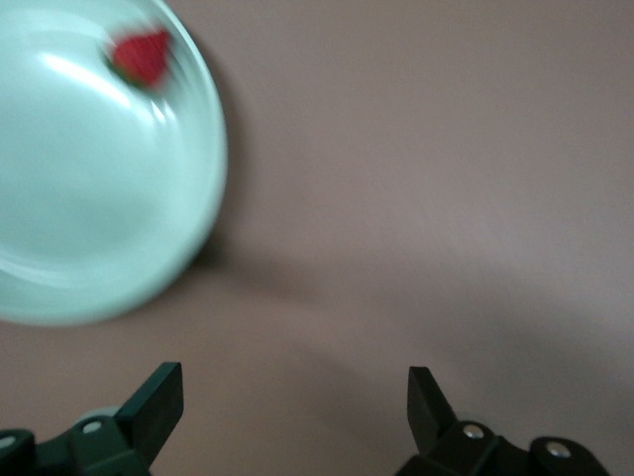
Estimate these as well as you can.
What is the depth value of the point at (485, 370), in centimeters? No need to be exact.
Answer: Roughly 26 centimeters from the viewpoint.
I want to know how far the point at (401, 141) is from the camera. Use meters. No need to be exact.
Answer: About 0.24 meters.
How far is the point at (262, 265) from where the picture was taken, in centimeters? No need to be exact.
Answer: Maybe 24 centimeters.
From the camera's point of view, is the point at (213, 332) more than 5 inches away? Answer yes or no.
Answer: Yes
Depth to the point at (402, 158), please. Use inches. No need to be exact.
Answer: I'd estimate 9 inches.
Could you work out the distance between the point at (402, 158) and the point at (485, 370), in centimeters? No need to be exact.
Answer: ~16 centimeters
